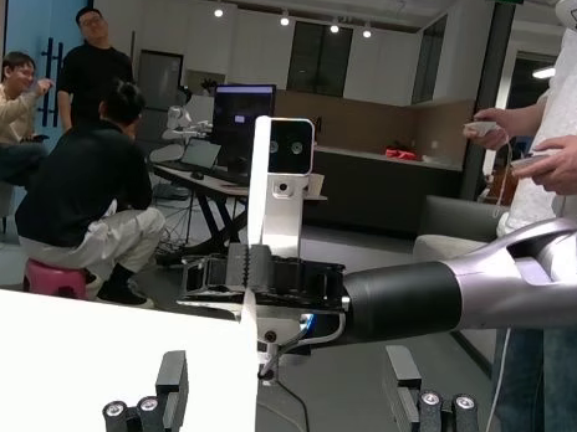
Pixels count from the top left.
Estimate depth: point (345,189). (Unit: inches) Roughly 185.8 in from the viewpoint.
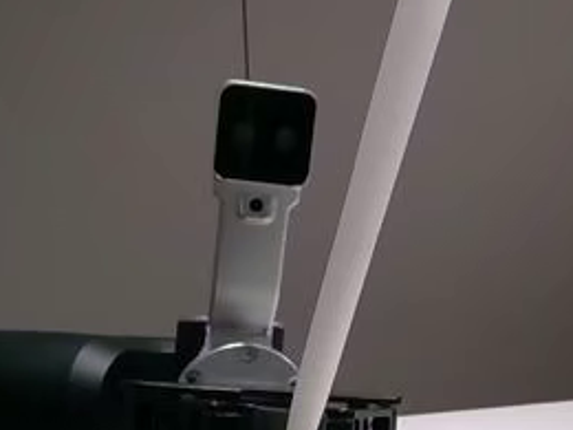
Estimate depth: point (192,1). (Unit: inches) Roughly 63.8 in from the viewpoint.
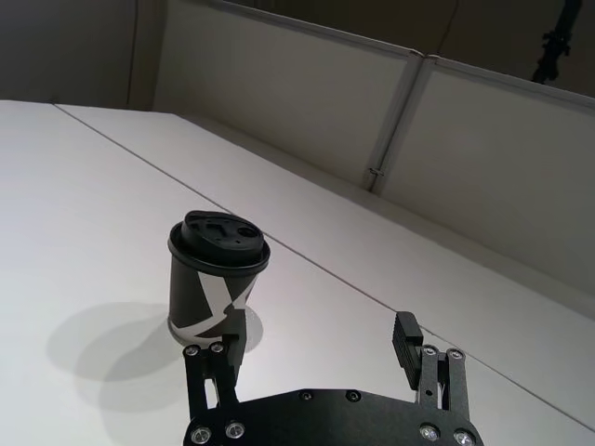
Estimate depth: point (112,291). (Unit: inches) Roughly 13.9 in from the viewpoint.
